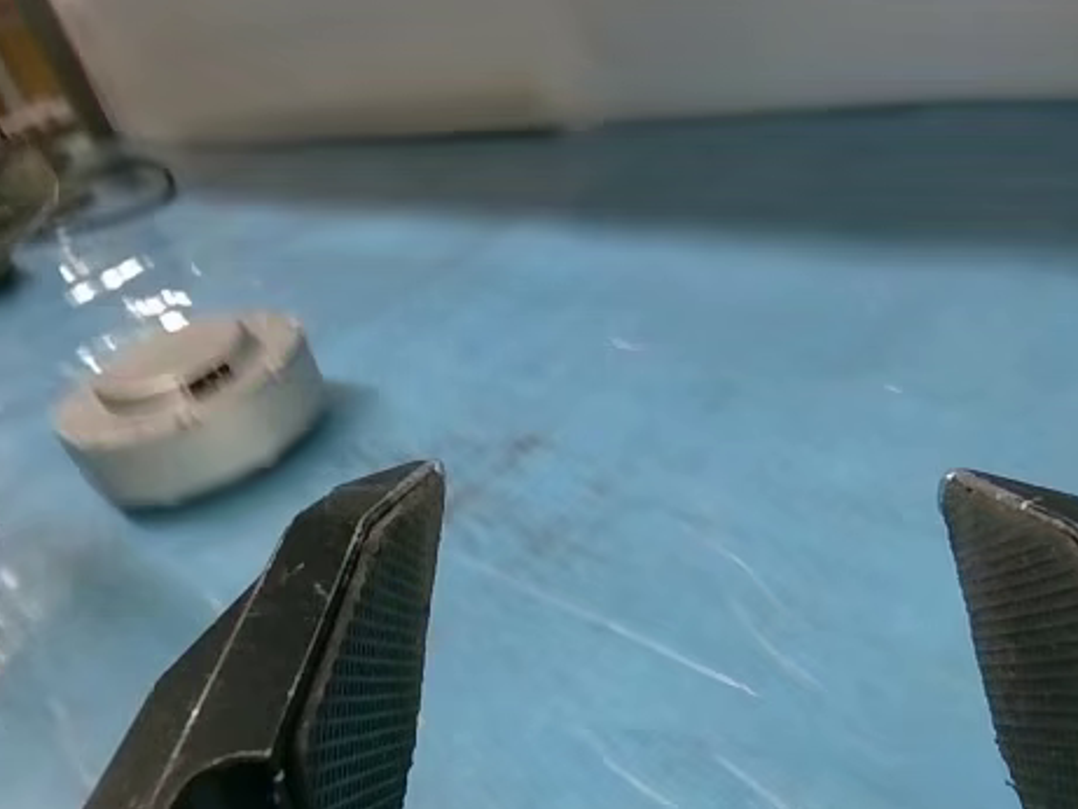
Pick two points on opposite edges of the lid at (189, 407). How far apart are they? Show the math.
Actual size ≈ 9.2 cm
Opposite edges: (70, 455), (313, 358)
Size in the image = sqrt((313 - 70)^2 + (455 - 358)^2) = 262 px
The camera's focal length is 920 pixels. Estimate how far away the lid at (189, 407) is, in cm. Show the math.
Distance = focal length * actual size / size in the image = 920 * 9.2 / 262 = 32.3 cm
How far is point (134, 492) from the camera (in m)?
0.337
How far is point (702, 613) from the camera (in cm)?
23.6
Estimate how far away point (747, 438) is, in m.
0.297
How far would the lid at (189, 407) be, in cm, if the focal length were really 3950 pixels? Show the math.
Distance = focal length * actual size / size in the image = 3950 * 9.2 / 262 = 138.7 cm
